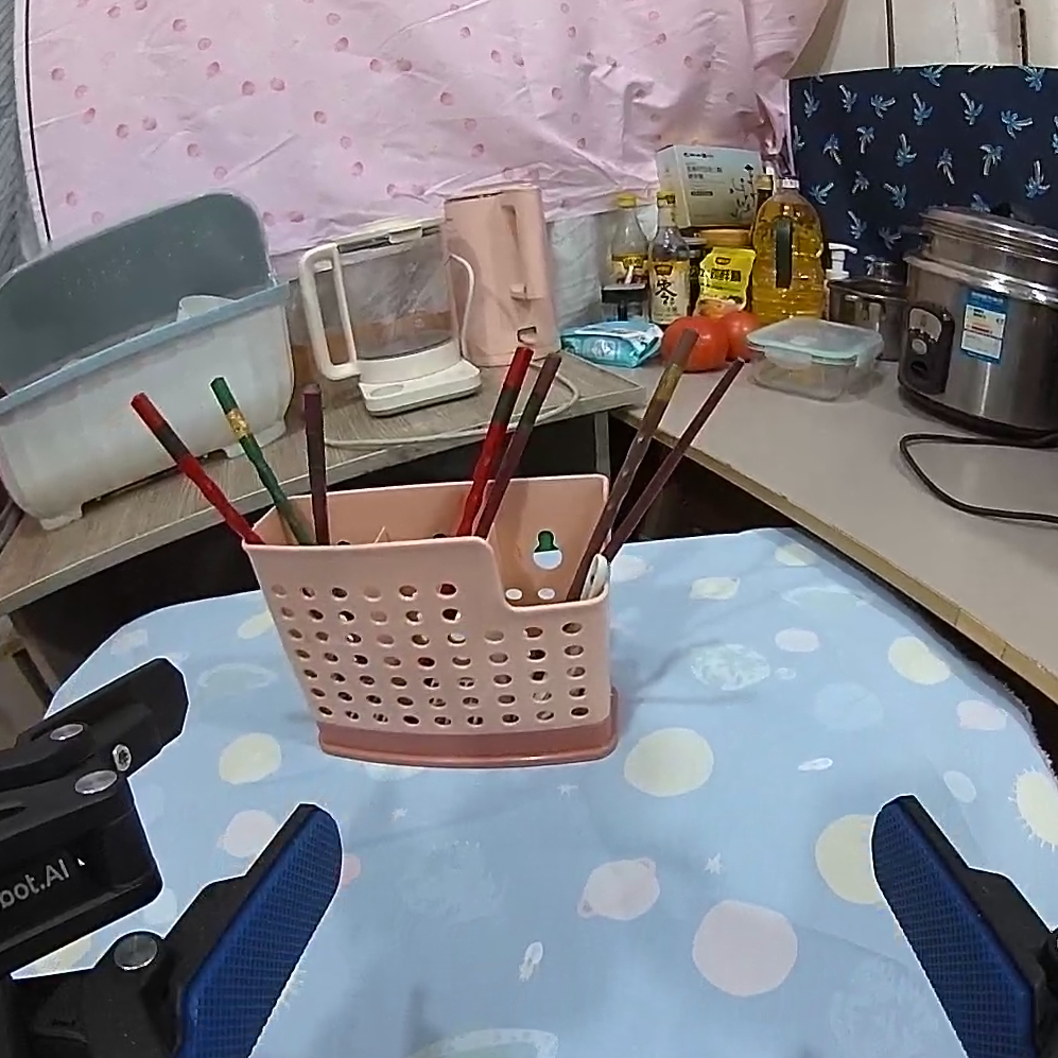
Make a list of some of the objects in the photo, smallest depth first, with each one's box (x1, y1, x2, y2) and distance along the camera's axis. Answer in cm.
- chopstick: [452, 346, 533, 537]; 32.1 cm
- pink plastic basket: [245, 476, 617, 766]; 32.3 cm
- white glass blender: [298, 219, 482, 416]; 69.6 cm
- clear plastic container: [747, 317, 882, 401]; 71.6 cm
- pink electric kettle: [441, 184, 559, 366]; 72.1 cm
- red tomato: [661, 316, 729, 372]; 83.5 cm
- cooking oil bottle: [751, 178, 826, 325]; 84.0 cm

